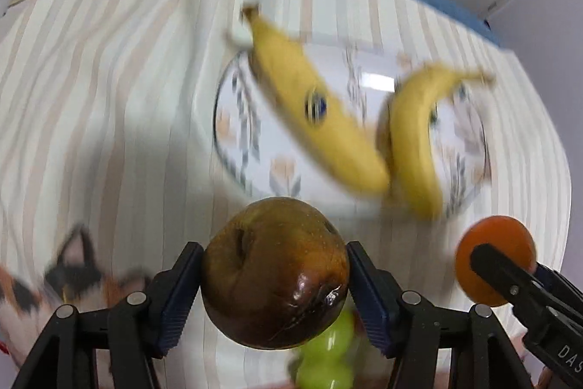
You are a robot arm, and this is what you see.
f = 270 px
Quick check: the stickered banana near x=333, y=137 wider than 0.9 inches? -> Yes.
What's the length of the vector from the striped cloth near x=99, y=96 to the brown pear near x=276, y=267 (inches)? Leave out the unit. -> 8.5
The stickered banana near x=333, y=137 — depth (inches)? Leave out the unit. -> 8.3
